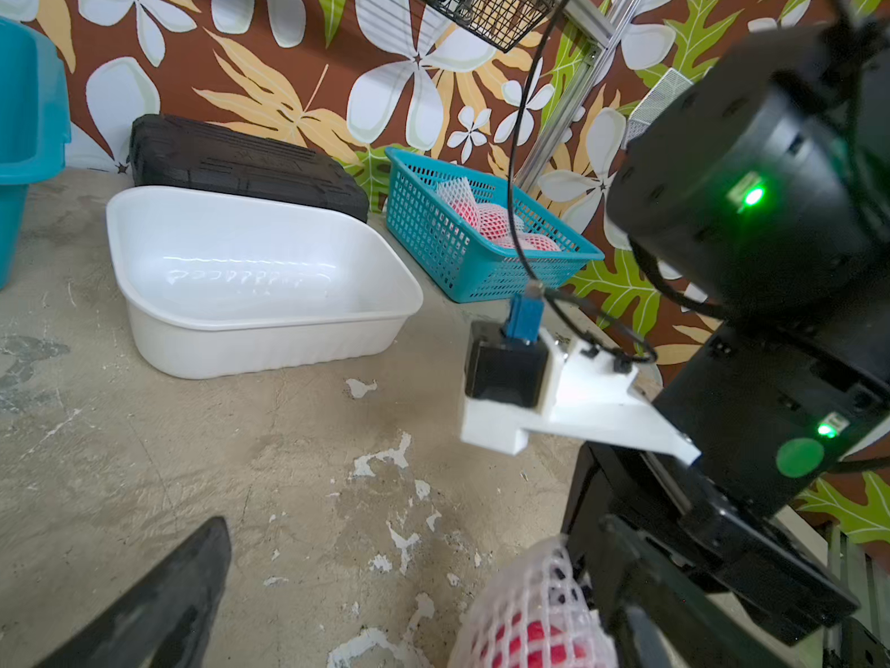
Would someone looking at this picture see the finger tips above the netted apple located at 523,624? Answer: Yes.
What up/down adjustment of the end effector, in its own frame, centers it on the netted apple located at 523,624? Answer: 3.7in down.
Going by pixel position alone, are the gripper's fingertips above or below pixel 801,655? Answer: Above.
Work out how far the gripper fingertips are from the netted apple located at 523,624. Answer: 4.3in.
